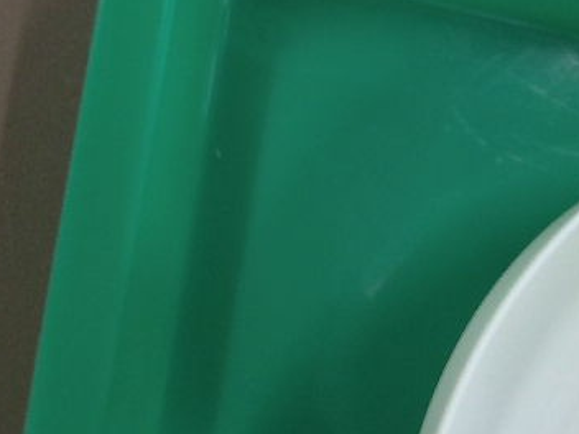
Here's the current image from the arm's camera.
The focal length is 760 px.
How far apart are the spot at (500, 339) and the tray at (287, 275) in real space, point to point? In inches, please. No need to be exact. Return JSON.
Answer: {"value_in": 2}
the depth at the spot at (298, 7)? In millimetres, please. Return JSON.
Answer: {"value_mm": 180}
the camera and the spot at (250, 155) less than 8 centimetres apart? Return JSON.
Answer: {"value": false}
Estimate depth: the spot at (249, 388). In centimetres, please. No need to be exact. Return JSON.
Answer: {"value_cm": 18}
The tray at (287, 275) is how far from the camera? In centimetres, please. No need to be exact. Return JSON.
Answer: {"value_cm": 18}
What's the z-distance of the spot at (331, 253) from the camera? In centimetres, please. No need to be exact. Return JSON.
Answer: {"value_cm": 18}
